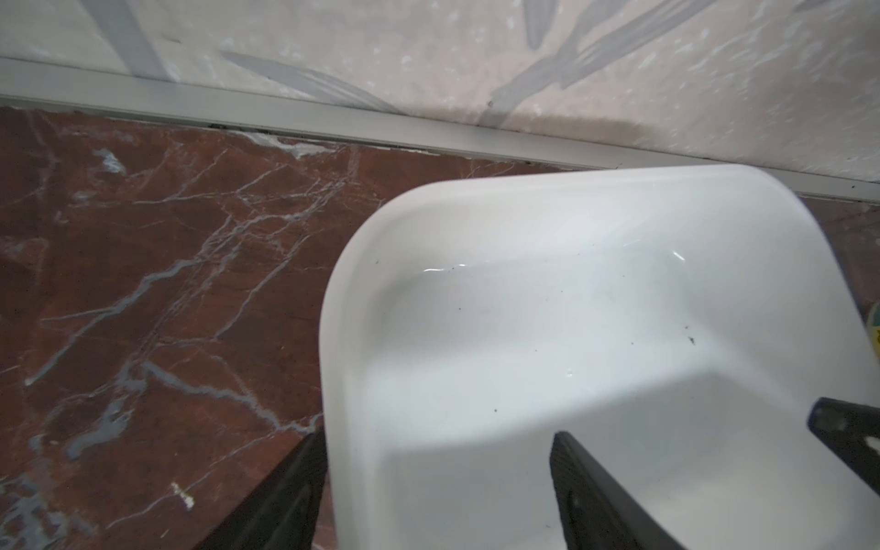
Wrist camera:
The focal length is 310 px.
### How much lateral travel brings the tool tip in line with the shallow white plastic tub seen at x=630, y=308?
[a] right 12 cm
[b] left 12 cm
[a] right 12 cm

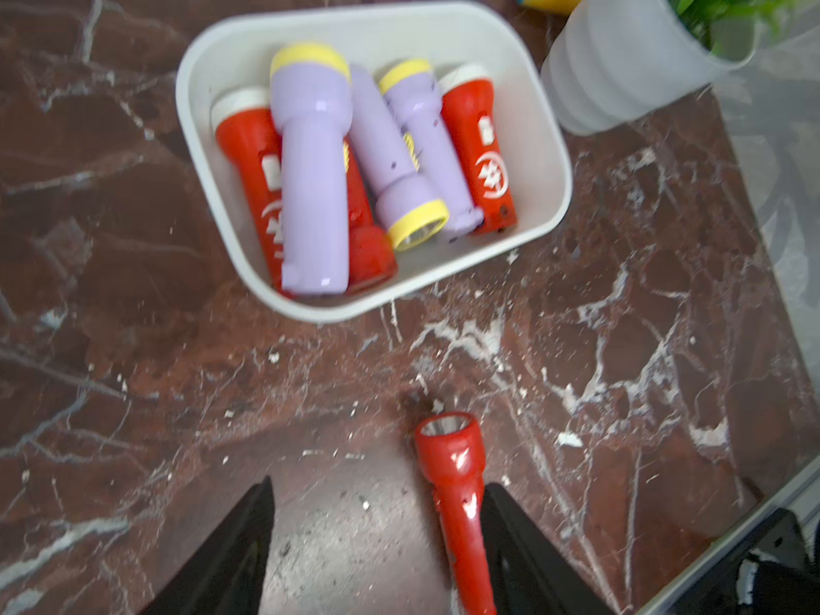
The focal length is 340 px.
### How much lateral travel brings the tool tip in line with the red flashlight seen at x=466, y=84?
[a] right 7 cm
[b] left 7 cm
[a] right 7 cm

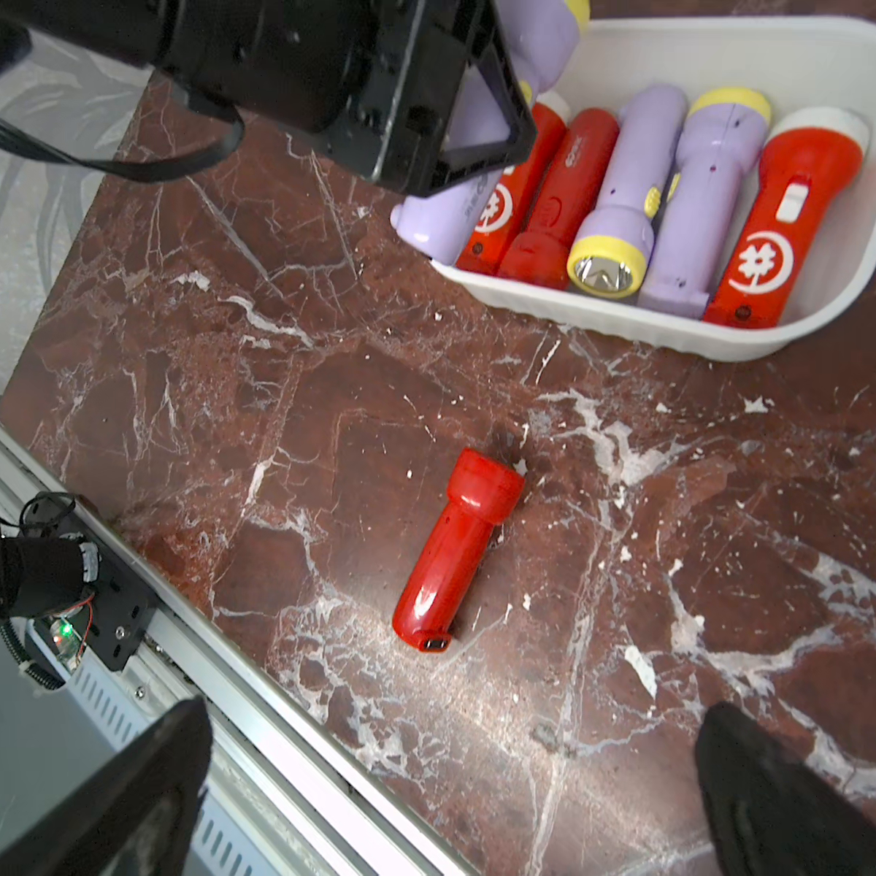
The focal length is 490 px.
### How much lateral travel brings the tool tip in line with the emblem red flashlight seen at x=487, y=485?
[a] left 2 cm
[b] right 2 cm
[b] right 2 cm

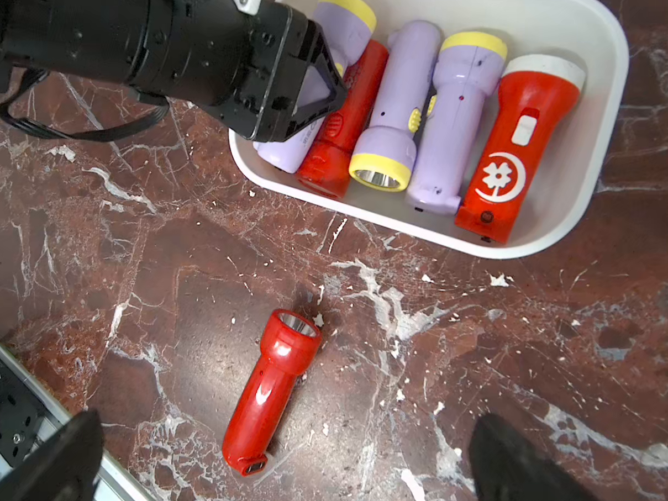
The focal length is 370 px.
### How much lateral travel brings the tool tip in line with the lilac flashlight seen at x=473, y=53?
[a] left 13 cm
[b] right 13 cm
[b] right 13 cm

